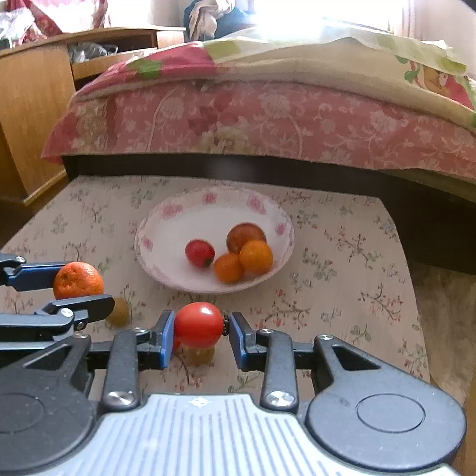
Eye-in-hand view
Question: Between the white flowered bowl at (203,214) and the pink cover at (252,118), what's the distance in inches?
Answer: around 6.5 inches

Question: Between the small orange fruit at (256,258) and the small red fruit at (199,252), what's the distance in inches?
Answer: around 2.6 inches

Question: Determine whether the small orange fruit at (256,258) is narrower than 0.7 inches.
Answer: nope

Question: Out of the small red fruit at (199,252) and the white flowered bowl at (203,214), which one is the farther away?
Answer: the white flowered bowl

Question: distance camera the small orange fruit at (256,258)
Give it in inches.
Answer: around 9.8 inches

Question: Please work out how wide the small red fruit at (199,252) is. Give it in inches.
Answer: around 1.3 inches

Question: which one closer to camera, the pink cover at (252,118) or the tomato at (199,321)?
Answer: the tomato

